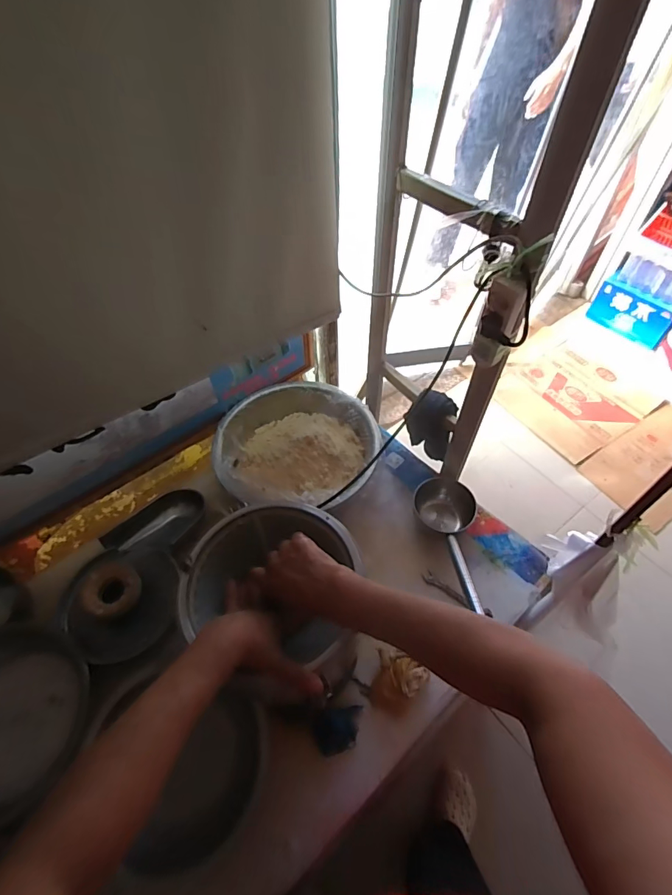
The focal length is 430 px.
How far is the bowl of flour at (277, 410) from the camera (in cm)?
109.2
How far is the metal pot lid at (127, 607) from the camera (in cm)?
85.9
